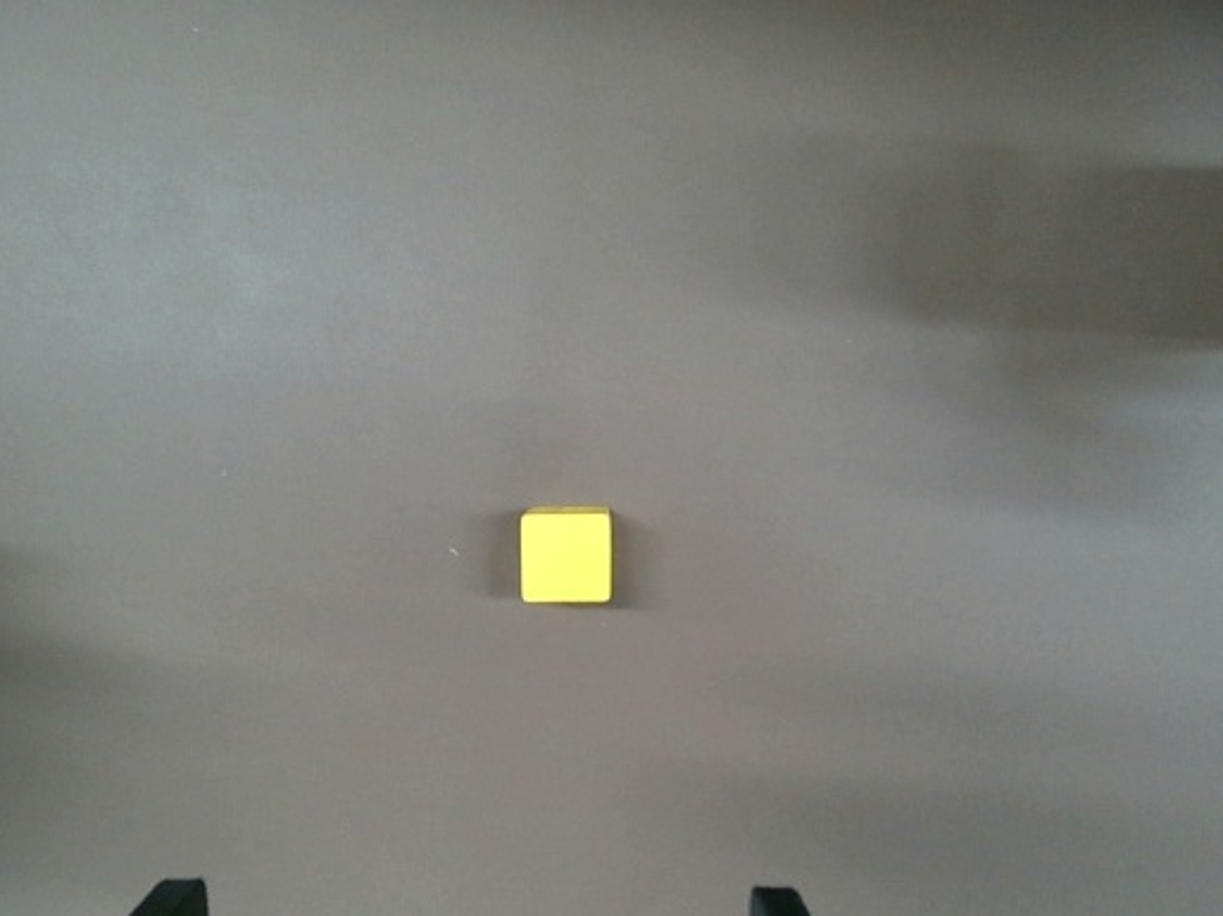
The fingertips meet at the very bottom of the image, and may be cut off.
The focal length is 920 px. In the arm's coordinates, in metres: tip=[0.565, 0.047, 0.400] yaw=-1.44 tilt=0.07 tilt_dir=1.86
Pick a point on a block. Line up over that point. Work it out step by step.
Block: at (565, 555)
Where the gripper would land: (567, 600)
Gap right in the picture ~ -0.001 m
Gap up in the picture ~ 0.025 m
Picture right, in the arm's axes = (cos(yaw), sin(yaw)) = (cos(-1.44), sin(-1.44)) = (0.130, -0.991)
Picture up, in the arm's axes = (-sin(yaw), cos(yaw)) = (0.991, 0.130)
Move = gap right * picture right + gap up * picture up = -0.001 * (0.130, -0.991) + 0.025 * (0.991, 0.130) = (0.025, 0.004) m
Goal = tip + move = (0.565, 0.047) + (0.025, 0.004) = (0.590, 0.051) m
Distance to move = sqrt(0.025**2 + 0.004**2) = 0.025 m
Lined up before moving (within 0.02 m)? 0.025 >= 0.02, so no
